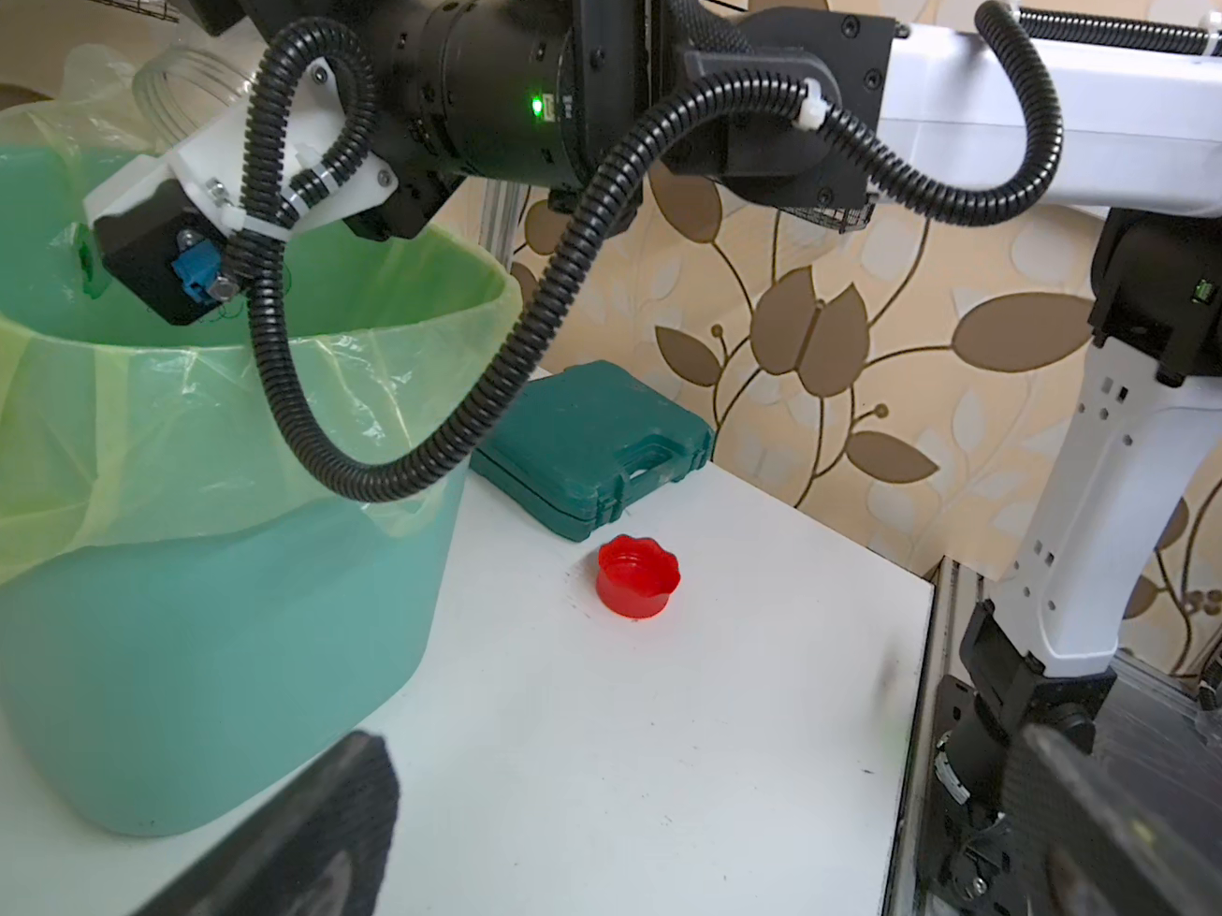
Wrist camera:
How much is the width of the red lid at (638, 570)? Measure in cm. Digits only.
7.0
The translucent yellow-green bag at (21, 422) — depth? Measure in cm. Digits only.
18.9
